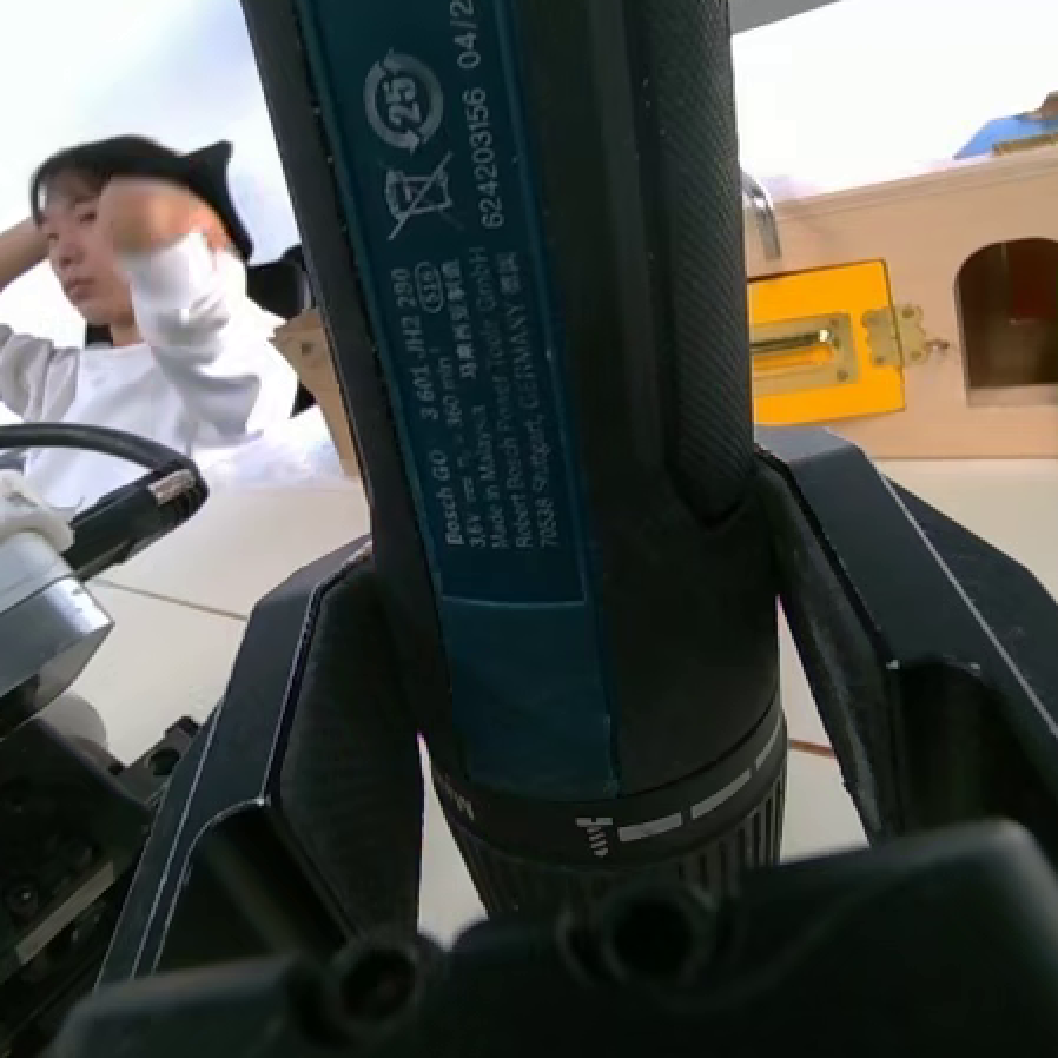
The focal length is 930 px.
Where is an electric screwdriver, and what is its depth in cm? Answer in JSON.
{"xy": [503, 107], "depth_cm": 6.3}
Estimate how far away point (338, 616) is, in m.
0.082
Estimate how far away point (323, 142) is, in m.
0.067
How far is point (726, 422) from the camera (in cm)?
7.6
